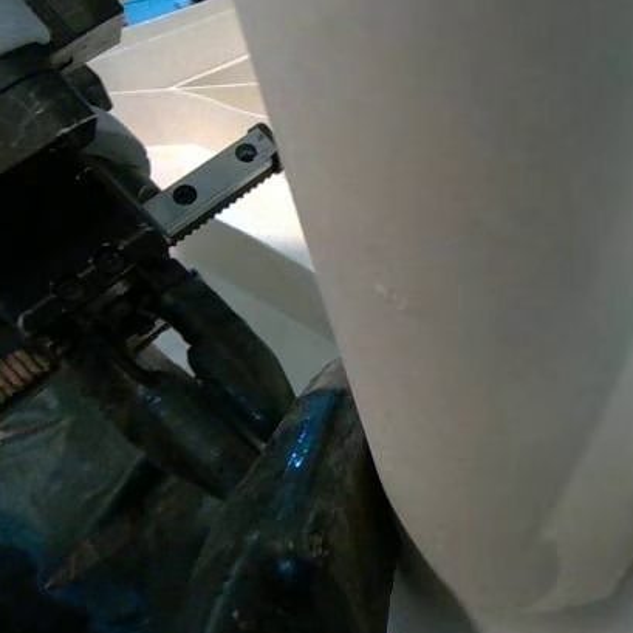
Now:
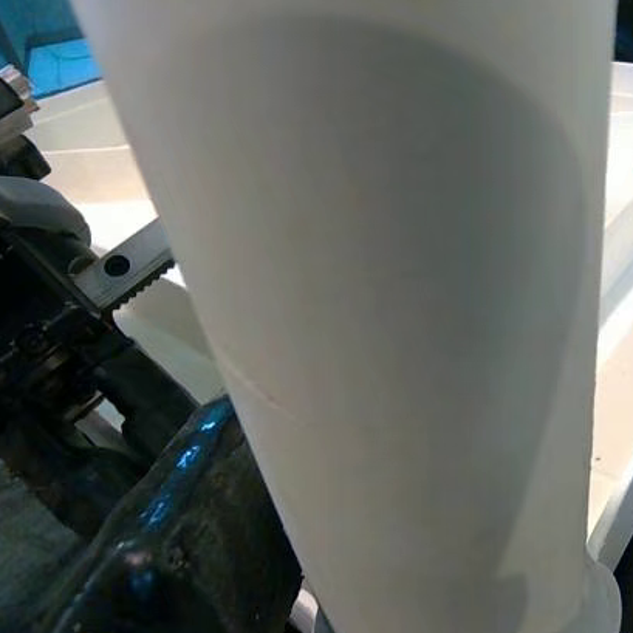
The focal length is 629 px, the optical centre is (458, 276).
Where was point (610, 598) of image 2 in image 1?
on the gripper
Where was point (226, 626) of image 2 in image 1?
on the gripper
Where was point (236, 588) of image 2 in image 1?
on the gripper
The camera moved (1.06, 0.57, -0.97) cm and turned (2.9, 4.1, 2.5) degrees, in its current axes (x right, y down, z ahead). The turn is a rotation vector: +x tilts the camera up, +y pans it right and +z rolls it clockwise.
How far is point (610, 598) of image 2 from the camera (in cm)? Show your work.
Match in image 1: it moves with the camera, so can't triangulate
Depth ~ 8.9 cm
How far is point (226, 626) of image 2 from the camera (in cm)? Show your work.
Match in image 1: it moves with the camera, so can't triangulate
Depth ~ 6.0 cm
